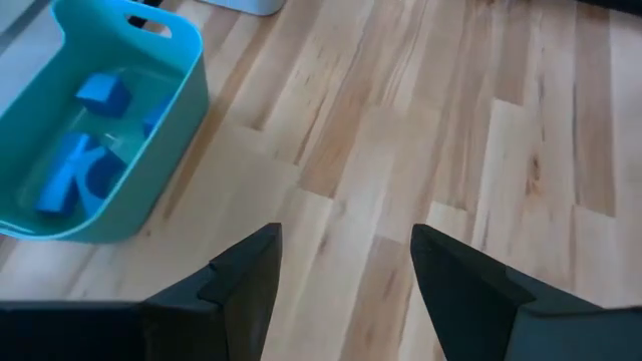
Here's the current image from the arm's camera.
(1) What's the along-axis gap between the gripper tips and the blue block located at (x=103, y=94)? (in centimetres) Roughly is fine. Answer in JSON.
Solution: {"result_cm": 21}
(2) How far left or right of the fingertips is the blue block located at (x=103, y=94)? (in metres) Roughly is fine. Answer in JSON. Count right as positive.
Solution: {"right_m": -0.21}
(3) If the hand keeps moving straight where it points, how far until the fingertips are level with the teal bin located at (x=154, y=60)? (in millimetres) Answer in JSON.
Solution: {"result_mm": 255}
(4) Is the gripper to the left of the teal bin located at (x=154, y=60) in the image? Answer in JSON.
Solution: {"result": false}
